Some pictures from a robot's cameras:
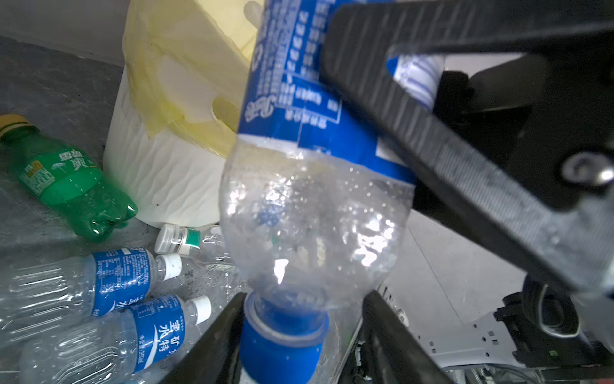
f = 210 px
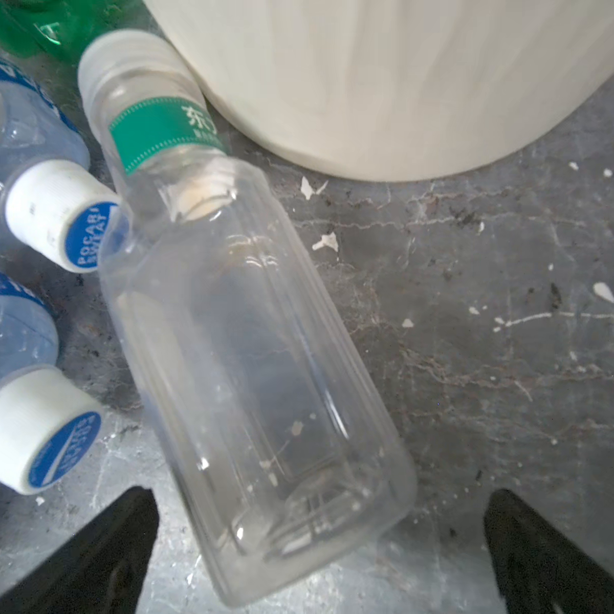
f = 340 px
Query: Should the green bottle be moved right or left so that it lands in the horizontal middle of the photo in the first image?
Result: Right.
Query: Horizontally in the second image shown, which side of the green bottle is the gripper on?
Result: Right.
